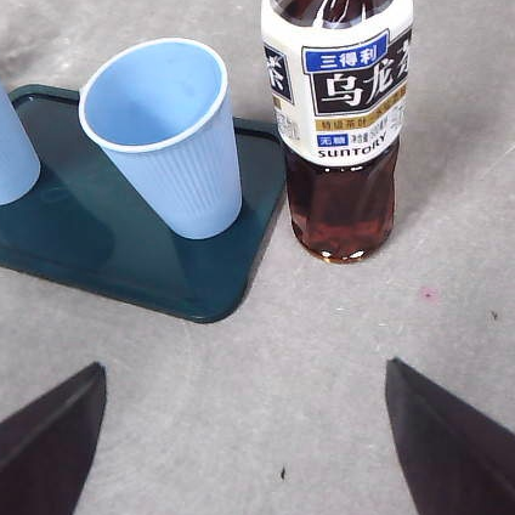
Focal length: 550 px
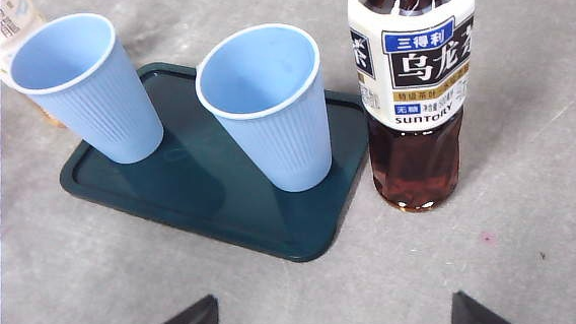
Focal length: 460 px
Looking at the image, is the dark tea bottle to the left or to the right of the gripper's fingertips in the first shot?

Right

